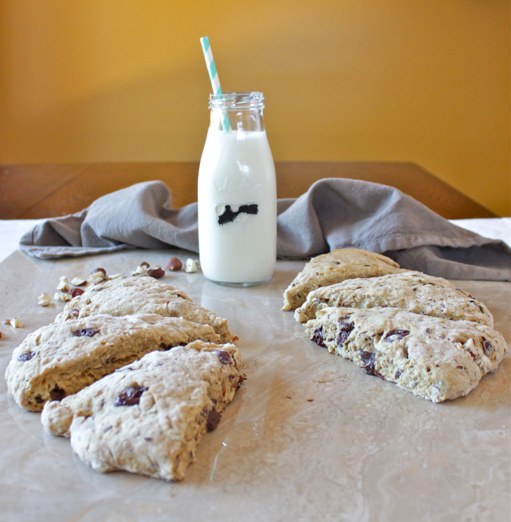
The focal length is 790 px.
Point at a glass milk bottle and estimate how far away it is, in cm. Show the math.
Location: (237, 194)
Opposite edges: (237, 92), (238, 285)
Size in pixels = sqrt((238 - 237)^2 + (285 - 92)^2) = 193 px
Physical size: about 14.1 cm
Distance from the camera = focal length * physical size / size in pixels = 790 * 14.1 / 193 = 57.7 cm
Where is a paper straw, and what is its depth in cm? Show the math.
Location: (214, 75)
Opposite edges: (203, 37), (228, 131)
Size in pixels = sqrt((228 - 203)^2 + (131 - 37)^2) = 97 px
Physical size: about 6.9 cm
Distance from the camera = focal length * physical size / size in pixels = 790 * 6.9 / 97 = 56.2 cm
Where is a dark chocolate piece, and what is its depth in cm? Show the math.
Location: (130, 396)
Opposite edges: (113, 405), (146, 388)
Size in pixels = sqrt((146 - 113)^2 + (405 - 388)^2) = 37 px
Physical size: about 1.9 cm
Distance from the camera = focal length * physical size / size in pixels = 790 * 1.9 / 37 = 40.6 cm
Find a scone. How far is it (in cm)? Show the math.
Location: (90, 353)
Opposite edges: (5, 378), (210, 326)
Size in pixels = sqrt((210 - 5)^2 + (378 - 326)^2) = 211 px
Physical size: about 11.9 cm
Distance from the camera = focal length * physical size / size in pixels = 790 * 11.9 / 211 = 44.6 cm
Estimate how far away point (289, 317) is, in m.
0.549
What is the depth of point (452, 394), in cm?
43.5
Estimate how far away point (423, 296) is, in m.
0.511
